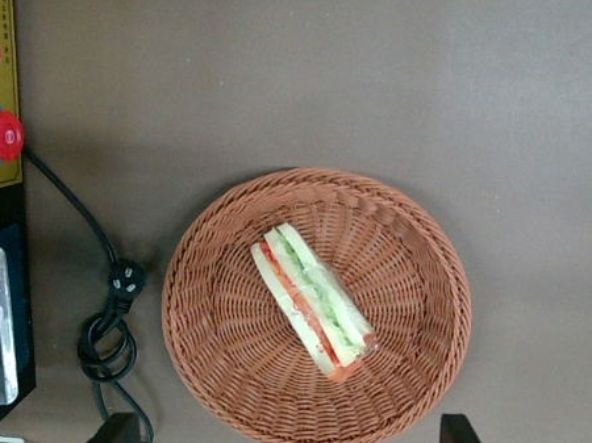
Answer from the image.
Depth estimate for the spot at (442, 285), please. In millimetres, please.
471 mm, roughly.
ok so the sandwich @ (312, 300) and the basket @ (426, 363), which one is further away from the camera in this shot
Farther: the basket
Guess how far the spot at (278, 61) is from the lens. In millimetres, please.
480 mm.
Could you estimate how far the spot at (465, 389) is from the camera in millimetres?
It's about 539 mm away.
